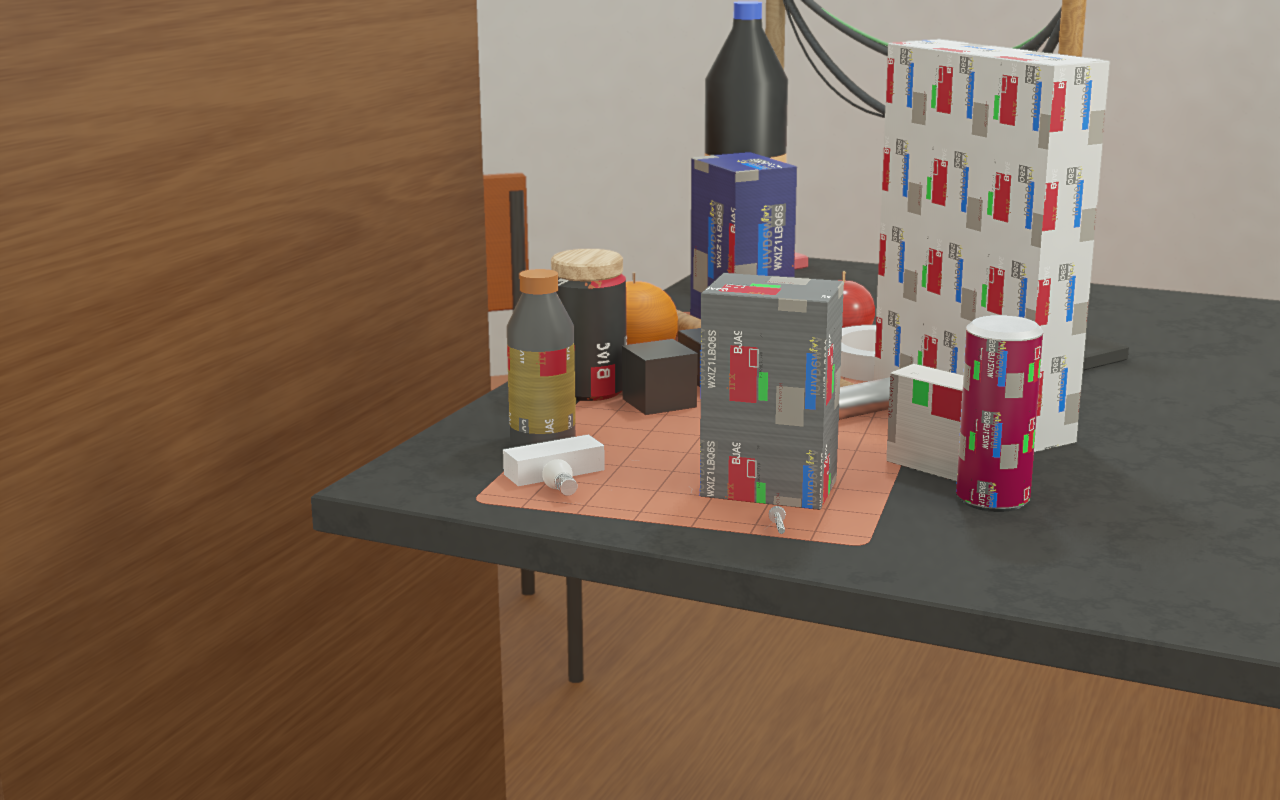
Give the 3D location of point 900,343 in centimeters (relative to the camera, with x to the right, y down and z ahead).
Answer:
(22.5, -4.9, 135.6)

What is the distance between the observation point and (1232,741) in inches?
102.83

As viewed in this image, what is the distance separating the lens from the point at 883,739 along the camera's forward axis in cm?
262.4

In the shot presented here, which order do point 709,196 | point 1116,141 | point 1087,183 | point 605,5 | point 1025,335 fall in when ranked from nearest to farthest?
point 1025,335
point 1087,183
point 709,196
point 605,5
point 1116,141

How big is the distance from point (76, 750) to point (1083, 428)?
96.6 centimetres

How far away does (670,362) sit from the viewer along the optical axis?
1.33m

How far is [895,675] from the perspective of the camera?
283.4 centimetres

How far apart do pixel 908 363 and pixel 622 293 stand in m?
0.25

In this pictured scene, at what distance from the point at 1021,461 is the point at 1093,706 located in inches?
69.21

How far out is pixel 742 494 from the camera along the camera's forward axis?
45.16 inches

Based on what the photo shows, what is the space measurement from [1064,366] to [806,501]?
0.26m

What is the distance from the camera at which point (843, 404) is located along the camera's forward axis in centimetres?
130.7

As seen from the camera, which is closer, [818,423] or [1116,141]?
[818,423]

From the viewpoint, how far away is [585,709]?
2.72 metres

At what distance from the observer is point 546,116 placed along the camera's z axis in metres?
3.91

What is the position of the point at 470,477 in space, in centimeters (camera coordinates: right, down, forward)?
(-13.0, 5.9, 120.0)

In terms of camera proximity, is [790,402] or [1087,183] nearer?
[790,402]
